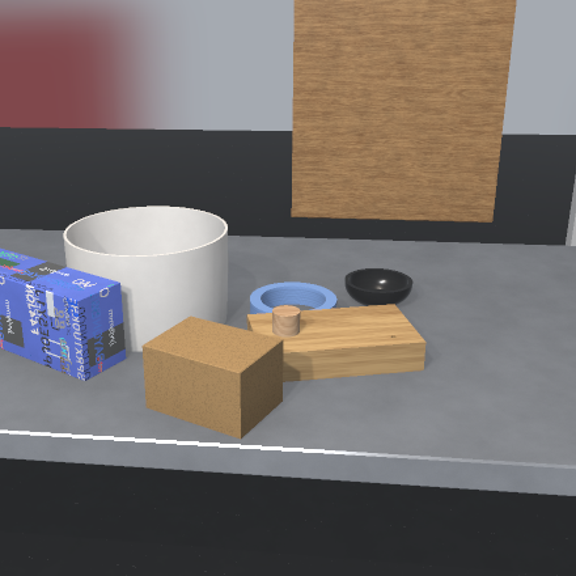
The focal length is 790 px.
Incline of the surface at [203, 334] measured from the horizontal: 0°
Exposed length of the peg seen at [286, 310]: 2 cm
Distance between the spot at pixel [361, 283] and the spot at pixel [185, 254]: 27 cm
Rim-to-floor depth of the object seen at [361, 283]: 2 cm
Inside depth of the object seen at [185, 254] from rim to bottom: 11 cm
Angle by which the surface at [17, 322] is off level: 90°
